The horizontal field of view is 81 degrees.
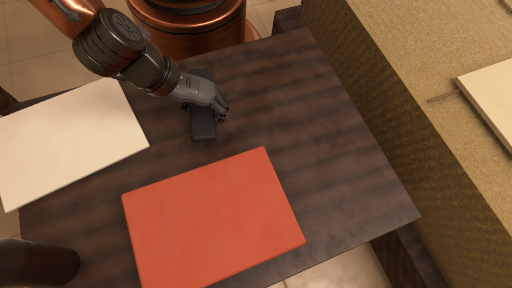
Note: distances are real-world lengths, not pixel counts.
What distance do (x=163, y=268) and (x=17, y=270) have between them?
19.3 cm

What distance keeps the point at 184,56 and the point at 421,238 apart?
0.939 metres

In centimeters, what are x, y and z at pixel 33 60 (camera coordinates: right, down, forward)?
(-102.8, -38.6, 138.2)

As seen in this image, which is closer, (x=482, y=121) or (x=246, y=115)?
(x=246, y=115)

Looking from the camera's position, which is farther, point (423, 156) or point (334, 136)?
point (423, 156)

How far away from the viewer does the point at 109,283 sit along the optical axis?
50.1 cm

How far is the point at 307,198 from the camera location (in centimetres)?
58.3

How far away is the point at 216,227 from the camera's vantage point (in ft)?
1.707

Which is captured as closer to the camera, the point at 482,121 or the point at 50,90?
the point at 482,121

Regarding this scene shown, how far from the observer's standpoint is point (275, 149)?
24.44 inches

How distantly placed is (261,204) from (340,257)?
0.721 m

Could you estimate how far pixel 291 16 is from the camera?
124.5 centimetres

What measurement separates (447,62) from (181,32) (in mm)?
753

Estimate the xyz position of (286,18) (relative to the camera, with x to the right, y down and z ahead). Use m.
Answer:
(0.126, -0.520, 1.238)

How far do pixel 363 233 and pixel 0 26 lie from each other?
1846 mm

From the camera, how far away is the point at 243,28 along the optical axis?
42.18 inches

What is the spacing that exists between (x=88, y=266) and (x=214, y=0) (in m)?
0.732

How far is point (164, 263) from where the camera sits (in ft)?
1.613

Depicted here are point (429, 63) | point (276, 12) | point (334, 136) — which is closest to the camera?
point (334, 136)

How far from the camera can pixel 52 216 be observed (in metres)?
0.539

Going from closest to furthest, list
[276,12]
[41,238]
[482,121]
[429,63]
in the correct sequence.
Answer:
[41,238] → [482,121] → [429,63] → [276,12]

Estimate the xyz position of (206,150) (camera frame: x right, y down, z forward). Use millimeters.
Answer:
(-101, 13, 610)

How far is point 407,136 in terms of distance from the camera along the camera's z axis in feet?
2.669
